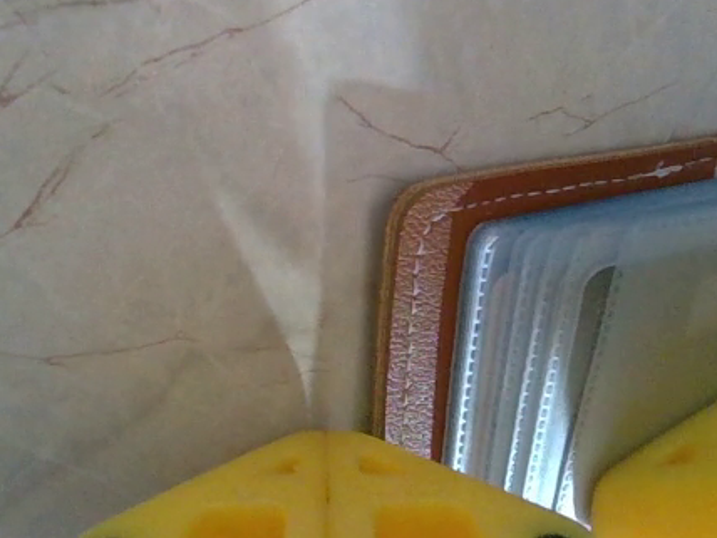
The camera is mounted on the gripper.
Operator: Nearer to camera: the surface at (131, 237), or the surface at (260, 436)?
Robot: The surface at (131, 237).
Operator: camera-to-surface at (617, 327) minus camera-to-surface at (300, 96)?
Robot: Approx. 1.1 inches.
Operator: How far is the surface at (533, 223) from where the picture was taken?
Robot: Approx. 3.4 inches.
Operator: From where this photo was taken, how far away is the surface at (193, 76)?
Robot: Approx. 2.5 inches.
